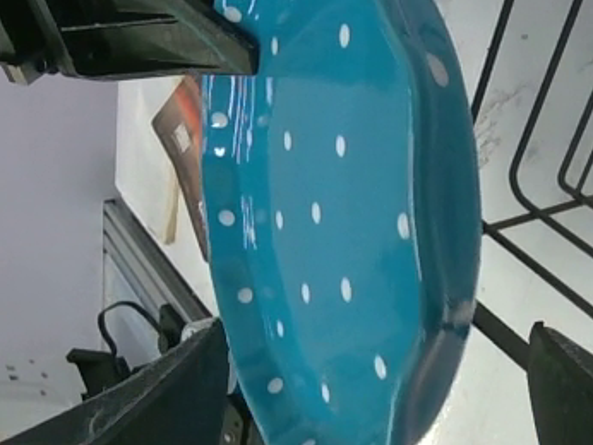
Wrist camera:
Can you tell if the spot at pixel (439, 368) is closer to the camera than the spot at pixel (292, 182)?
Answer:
yes
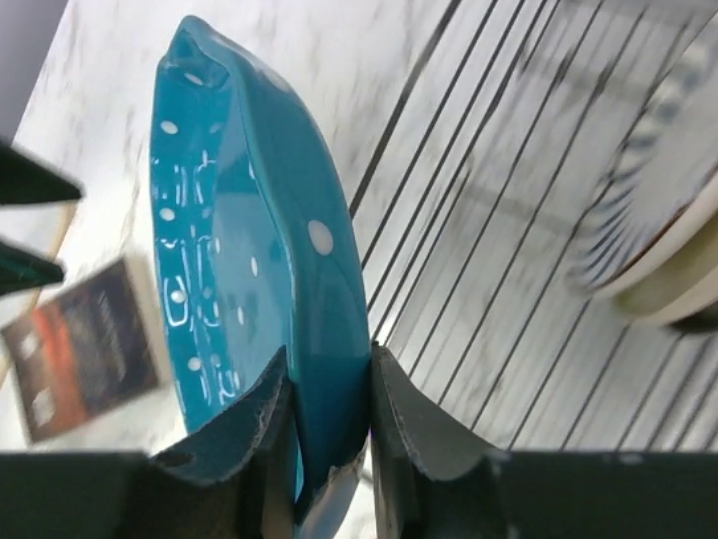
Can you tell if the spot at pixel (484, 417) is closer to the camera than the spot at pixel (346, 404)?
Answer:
no
